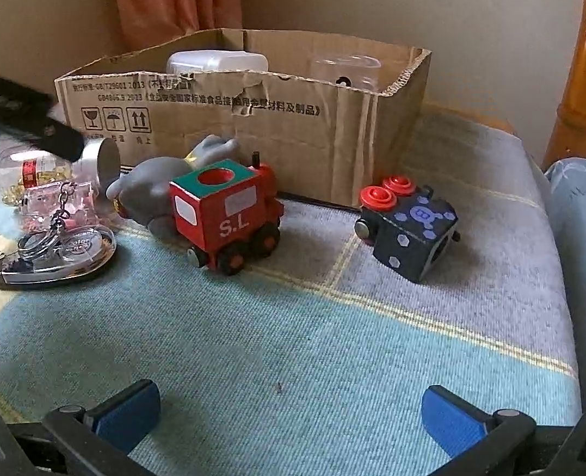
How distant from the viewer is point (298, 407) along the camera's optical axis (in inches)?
5.74

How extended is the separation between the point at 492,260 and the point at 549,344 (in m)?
0.064

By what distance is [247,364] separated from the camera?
16.2 cm

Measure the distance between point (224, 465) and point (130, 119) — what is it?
9.18 inches

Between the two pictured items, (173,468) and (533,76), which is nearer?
(173,468)

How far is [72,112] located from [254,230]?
19.7 centimetres

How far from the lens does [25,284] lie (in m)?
0.196

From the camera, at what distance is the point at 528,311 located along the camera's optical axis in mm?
188

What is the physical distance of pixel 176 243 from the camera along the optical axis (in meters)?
0.220

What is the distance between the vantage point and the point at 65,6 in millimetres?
585

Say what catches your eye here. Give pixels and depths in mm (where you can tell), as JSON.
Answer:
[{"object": "red toy train", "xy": [224, 214], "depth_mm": 183}, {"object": "clear oval tag", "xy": [56, 252]}, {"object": "black cube toy", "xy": [409, 230], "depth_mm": 193}, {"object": "cardboard box", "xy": [361, 132], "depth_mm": 214}]

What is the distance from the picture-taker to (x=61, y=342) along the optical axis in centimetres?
16.5

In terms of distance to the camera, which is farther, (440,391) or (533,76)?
(533,76)

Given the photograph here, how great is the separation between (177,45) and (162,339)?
13.62 inches

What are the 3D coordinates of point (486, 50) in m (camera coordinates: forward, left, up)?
(0.773, -0.430, 0.438)

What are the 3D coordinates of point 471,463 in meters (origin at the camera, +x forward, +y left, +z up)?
(0.063, -0.034, -0.042)

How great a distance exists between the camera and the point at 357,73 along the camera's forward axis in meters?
0.368

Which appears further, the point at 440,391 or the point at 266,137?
the point at 266,137
